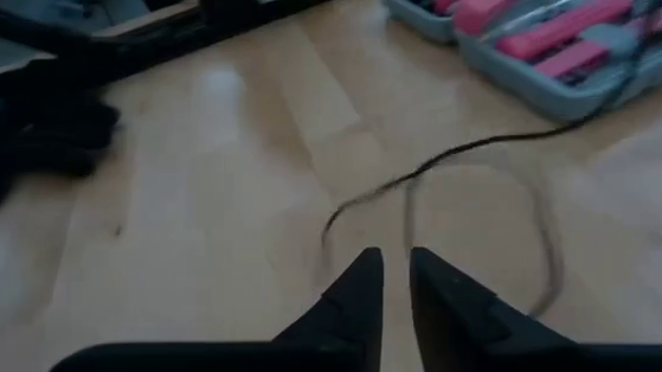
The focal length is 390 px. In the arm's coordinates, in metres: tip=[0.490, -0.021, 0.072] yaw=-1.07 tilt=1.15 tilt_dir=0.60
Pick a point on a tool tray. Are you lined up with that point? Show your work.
Tool tray: at (565, 96)
Going straight down, the gripper lands at: (422, 358)
Error right in the image ≈ 0.095 m
Error up in the image ≈ 0.121 m
Image right, in the arm's axes = (cos(yaw), sin(yaw)) = (cos(-1.07), sin(-1.07)) = (0.480, -0.877)
Image up, in the arm's axes = (-sin(yaw), cos(yaw)) = (0.877, 0.480)
Move = error right × image right + error up × image up = 0.095 × (0.480, -0.877) + 0.121 × (0.877, 0.480) = (0.152, -0.025) m
Goal = tip + move = (0.490, -0.021) + (0.152, -0.025) = (0.642, -0.046) m
Distance to move = √(0.152² + (-0.025)²) = 0.154 m
Lined up (within 0.02 m)? 0.154 ≥ 0.02, so no
